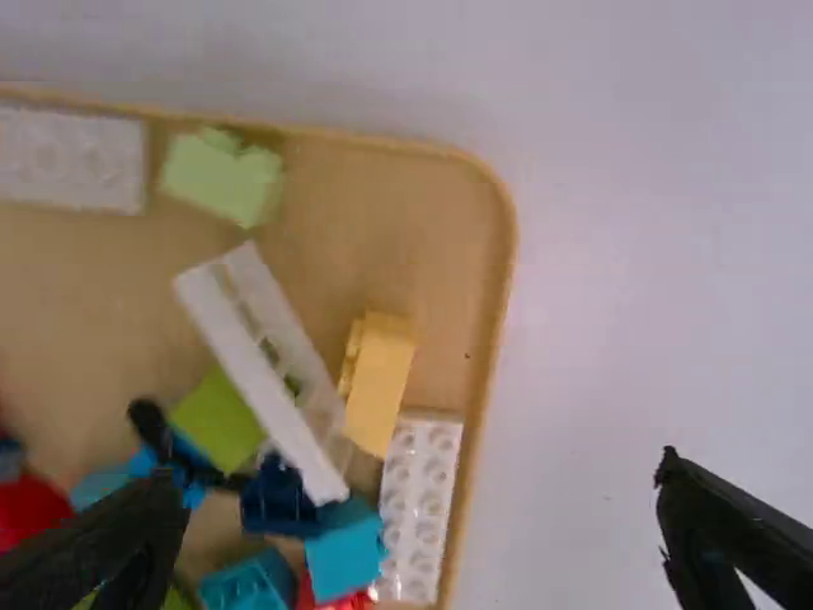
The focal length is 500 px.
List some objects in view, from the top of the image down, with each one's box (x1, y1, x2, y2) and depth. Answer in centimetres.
- wooden tray: [0, 88, 516, 607]; 20.5 cm
- white toy brick: [0, 105, 145, 215]; 17.6 cm
- lime green toy block: [160, 128, 285, 229]; 16.2 cm
- white toy brick: [175, 241, 349, 505]; 18.5 cm
- yellow toy brick: [339, 311, 417, 459]; 18.1 cm
- lime green toy block: [169, 369, 265, 473]; 18.6 cm
- black plastic part: [128, 398, 253, 493]; 19.0 cm
- white toy brick: [376, 416, 462, 605]; 21.8 cm
- blue toy brick: [0, 437, 24, 483]; 20.5 cm
- blue toy brick: [240, 452, 323, 539]; 19.7 cm
- blue toy brick: [305, 497, 386, 604]; 21.0 cm
- blue toy brick: [198, 548, 297, 610]; 21.8 cm

